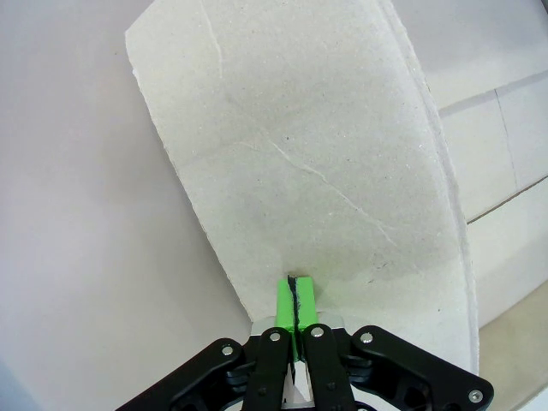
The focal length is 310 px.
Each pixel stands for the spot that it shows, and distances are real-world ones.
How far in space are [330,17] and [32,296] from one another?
0.323 metres

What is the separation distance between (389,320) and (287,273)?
0.190ft

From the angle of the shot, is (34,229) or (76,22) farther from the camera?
(34,229)

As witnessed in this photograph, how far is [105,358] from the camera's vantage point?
245 mm

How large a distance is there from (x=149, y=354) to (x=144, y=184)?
0.505 ft

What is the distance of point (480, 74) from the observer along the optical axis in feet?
0.622

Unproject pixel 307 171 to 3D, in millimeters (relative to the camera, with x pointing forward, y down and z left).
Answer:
(130, -16, -15)

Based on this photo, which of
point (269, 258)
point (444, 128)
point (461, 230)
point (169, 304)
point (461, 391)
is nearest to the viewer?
point (461, 391)

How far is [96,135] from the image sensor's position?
195mm

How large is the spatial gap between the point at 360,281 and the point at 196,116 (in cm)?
11.3

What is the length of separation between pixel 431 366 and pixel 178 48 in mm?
171

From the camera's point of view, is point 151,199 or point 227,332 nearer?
point 151,199

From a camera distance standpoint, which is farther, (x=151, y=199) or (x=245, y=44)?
(x=151, y=199)

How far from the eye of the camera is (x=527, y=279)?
0.783 ft

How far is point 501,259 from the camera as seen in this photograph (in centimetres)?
23.0

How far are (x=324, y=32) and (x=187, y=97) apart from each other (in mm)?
76

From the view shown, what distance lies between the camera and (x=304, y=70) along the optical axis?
0.113m

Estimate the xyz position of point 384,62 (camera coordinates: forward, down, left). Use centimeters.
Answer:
(9.9, -5.3, -4.0)

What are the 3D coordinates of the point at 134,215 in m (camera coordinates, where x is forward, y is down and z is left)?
(0.211, 0.004, 0.101)

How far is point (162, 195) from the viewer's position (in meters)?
0.208

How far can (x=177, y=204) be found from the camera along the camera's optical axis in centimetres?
21.0

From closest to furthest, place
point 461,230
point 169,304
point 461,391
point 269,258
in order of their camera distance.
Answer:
point 461,391, point 461,230, point 269,258, point 169,304

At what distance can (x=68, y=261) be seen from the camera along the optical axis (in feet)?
0.718
